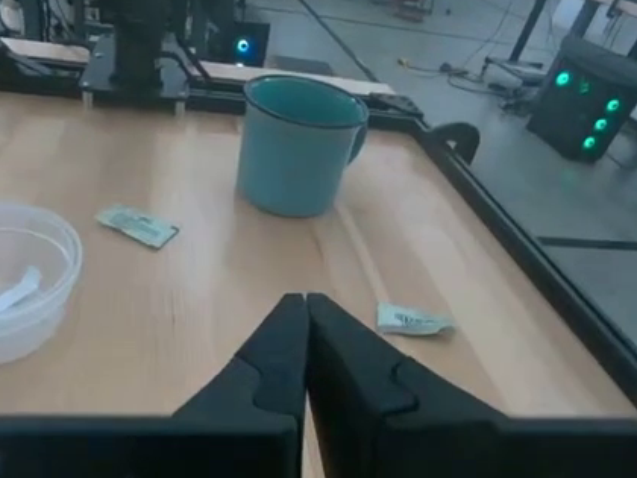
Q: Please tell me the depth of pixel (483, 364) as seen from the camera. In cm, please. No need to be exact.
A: 36 centimetres
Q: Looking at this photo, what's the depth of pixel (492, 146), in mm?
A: 3153 millimetres
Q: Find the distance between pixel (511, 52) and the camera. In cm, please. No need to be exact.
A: 414 centimetres
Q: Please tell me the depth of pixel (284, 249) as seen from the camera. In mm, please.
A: 414 millimetres
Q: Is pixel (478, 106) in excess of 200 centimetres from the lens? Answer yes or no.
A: Yes
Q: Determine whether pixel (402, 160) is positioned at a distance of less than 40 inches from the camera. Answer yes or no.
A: Yes
